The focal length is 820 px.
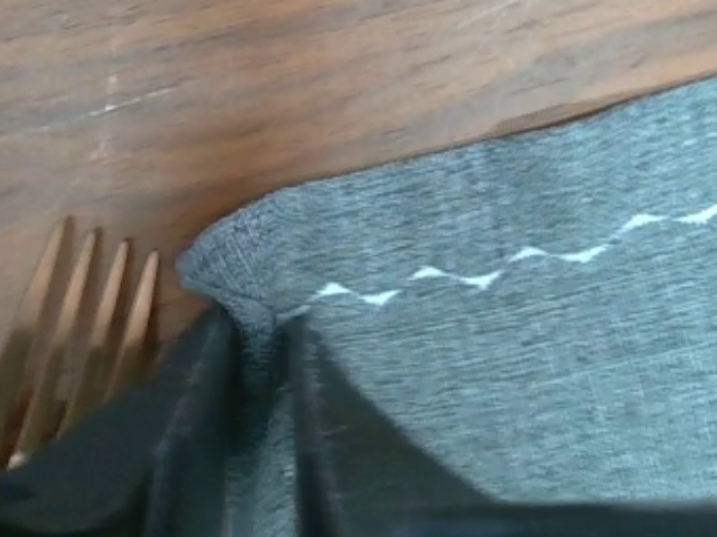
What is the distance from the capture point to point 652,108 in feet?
0.482

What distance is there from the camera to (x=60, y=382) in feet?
0.466

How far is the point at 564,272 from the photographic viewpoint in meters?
0.153

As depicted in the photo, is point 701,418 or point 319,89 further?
point 701,418

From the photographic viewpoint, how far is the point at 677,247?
15.5cm

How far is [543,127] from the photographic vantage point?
147 mm

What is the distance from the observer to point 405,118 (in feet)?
0.471

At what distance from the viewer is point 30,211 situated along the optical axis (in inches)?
5.52

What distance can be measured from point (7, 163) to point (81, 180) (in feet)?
0.042

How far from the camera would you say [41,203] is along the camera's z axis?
0.459ft

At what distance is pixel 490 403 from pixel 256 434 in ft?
0.144

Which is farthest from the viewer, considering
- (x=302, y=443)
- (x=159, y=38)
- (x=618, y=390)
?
(x=618, y=390)

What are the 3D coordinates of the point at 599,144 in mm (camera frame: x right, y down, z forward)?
(43, -22, 147)

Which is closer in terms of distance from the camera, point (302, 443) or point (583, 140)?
point (302, 443)

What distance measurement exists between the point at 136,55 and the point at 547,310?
0.284ft

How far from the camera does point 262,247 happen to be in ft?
0.474

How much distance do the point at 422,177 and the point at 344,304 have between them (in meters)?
0.027

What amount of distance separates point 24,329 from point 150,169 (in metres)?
0.037

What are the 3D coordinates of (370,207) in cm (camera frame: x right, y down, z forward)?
(0.2, -1.1, 14.5)

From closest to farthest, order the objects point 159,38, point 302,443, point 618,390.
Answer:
point 302,443, point 159,38, point 618,390

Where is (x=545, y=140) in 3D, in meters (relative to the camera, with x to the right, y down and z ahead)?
(0.033, -0.023, 0.146)

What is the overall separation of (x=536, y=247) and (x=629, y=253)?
0.70 inches
